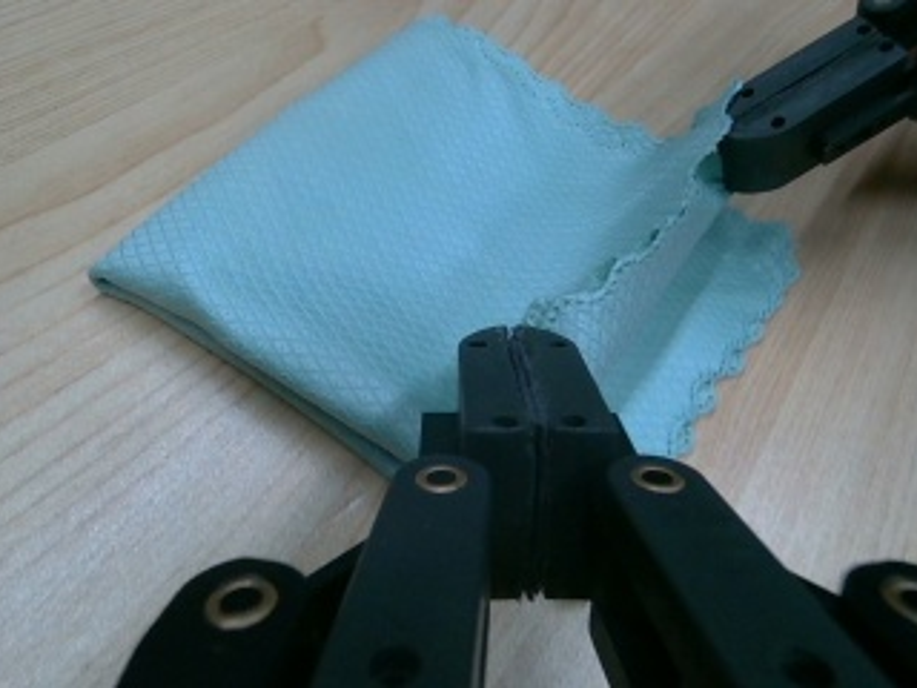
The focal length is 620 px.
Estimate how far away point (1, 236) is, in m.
0.134
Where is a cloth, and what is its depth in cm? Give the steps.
Pixel: (416, 216)
Endpoints: (290, 110), (718, 382)
Apparent size = sqrt((718 - 290)**2 + (382 - 110)**2) = 507 px
Physical size ~ 12.0 cm
Depth = focal length * physical size / apparent size = 620 * 12.0 / 507 = 14.7 cm
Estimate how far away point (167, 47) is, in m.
0.179
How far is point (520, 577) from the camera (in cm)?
7.6
